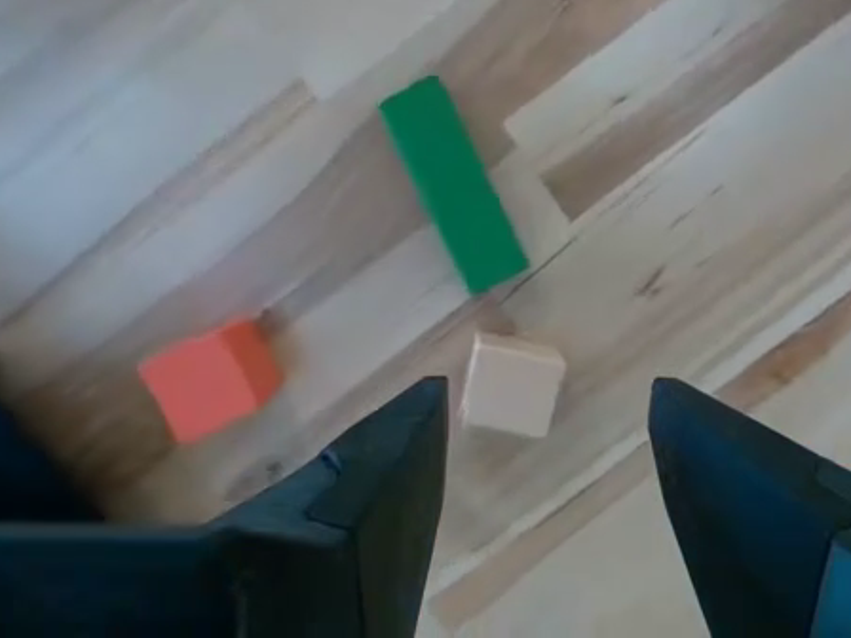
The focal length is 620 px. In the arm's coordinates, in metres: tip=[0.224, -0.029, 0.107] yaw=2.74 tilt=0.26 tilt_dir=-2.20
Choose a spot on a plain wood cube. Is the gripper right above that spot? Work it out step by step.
Plain wood cube: pixel (513, 386)
Going straight down, the gripper lands at: (512, 320)
Error right in the image: about 0.000 m
Error up in the image: about -0.022 m
Image right, in the arm's axes = (cos(yaw), sin(yaw)) = (cos(2.74), sin(2.74)) = (-0.920, 0.391)
Image up, in the arm's axes = (-sin(yaw), cos(yaw)) = (-0.391, -0.920)
Move = error right * image right + error up * image up = 0.000 * (-0.920, 0.391) + (-0.022) * (-0.391, -0.920) = (0.009, 0.020) m
Goal = tip + move = (0.224, -0.029) + (0.009, 0.020) = (0.233, -0.009) m
Length of the move = sqrt(0.009^2 + 0.020^2) = 0.022 m
Lined up (within 0.02 m)? 0.022 >= 0.02, so no
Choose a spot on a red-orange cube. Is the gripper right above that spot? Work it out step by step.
Red-orange cube: pixel (209, 376)
Going straight down, the gripper lands at: (512, 320)
Error right in the image: about -0.101 m
Error up in the image: about -0.013 m
Image right, in the arm's axes = (cos(yaw), sin(yaw)) = (cos(2.74), sin(2.74)) = (-0.920, 0.391)
Image up, in the arm's axes = (-sin(yaw), cos(yaw)) = (-0.391, -0.920)
Move = error right * image right + error up * image up = -0.101 * (-0.920, 0.391) + (-0.013) * (-0.391, -0.920) = (0.098, -0.028) m
Goal = tip + move = (0.224, -0.029) + (0.098, -0.028) = (0.322, -0.057) m
Length of the move = sqrt(0.098^2 + (-0.028)^2) = 0.102 m
Lined up (within 0.02 m)? 0.102 >= 0.02, so no
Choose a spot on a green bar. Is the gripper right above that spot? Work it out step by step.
Green bar: pixel (453, 183)
Going straight down, the gripper lands at: (512, 320)
Error right in the image: about -0.021 m
Error up in the image: about 0.051 m
Image right, in the arm's axes = (cos(yaw), sin(yaw)) = (cos(2.74), sin(2.74)) = (-0.920, 0.391)
Image up, in the arm's axes = (-sin(yaw), cos(yaw)) = (-0.391, -0.920)
Move = error right * image right + error up * image up = -0.021 * (-0.920, 0.391) + 0.051 * (-0.391, -0.920) = (-0.001, -0.055) m
Goal = tip + move = (0.224, -0.029) + (-0.001, -0.055) = (0.223, -0.084) m
Length of the move = sqrt((-0.001)^2 + (-0.055)^2) = 0.055 m
Lined up (within 0.02 m)? 0.055 >= 0.02, so no
